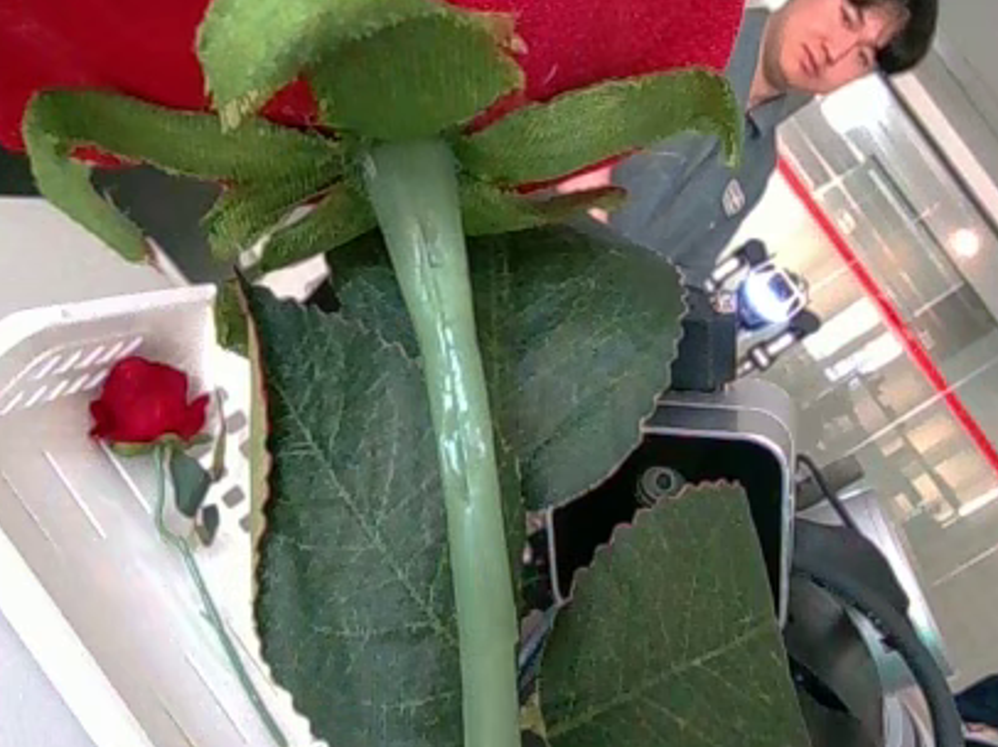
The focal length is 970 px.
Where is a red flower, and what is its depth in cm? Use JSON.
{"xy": [133, 401], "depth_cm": 73.1}
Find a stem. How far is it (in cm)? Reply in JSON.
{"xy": [416, 200], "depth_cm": 8.6}
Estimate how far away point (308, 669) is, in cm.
8.8
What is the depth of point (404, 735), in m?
0.087
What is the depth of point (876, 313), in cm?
556.0
